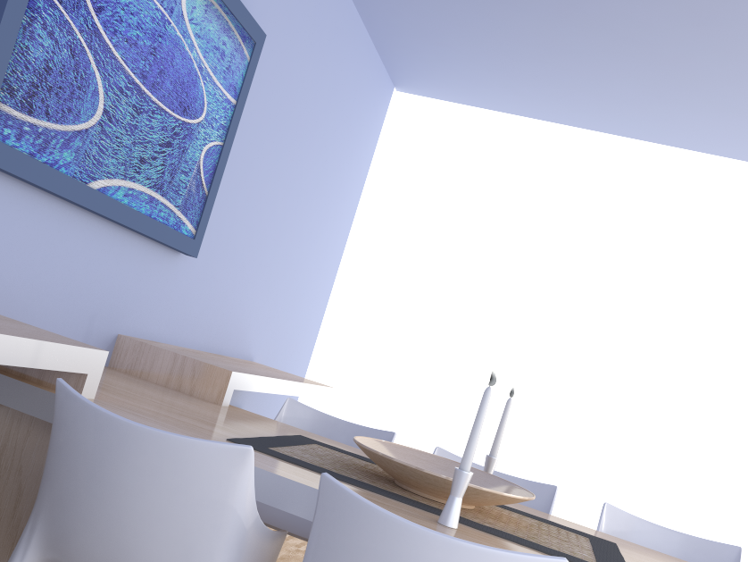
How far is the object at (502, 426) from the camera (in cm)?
242.9
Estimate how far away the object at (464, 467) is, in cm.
170.1
